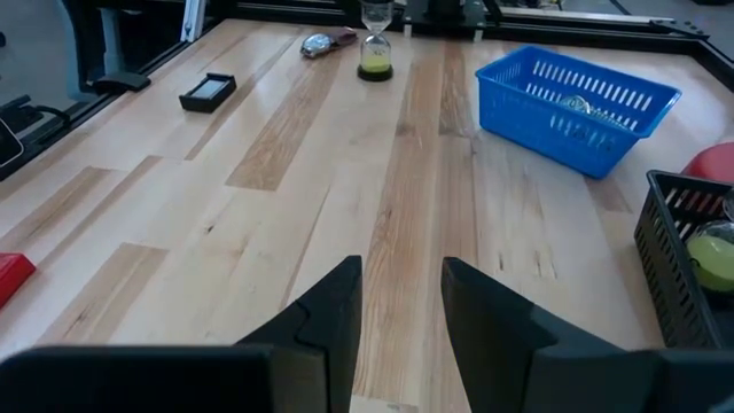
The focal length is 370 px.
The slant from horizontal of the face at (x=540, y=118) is 79 degrees.
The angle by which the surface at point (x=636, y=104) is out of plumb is 11 degrees.
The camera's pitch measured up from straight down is 46 degrees.
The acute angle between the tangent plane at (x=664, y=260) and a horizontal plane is 77 degrees.
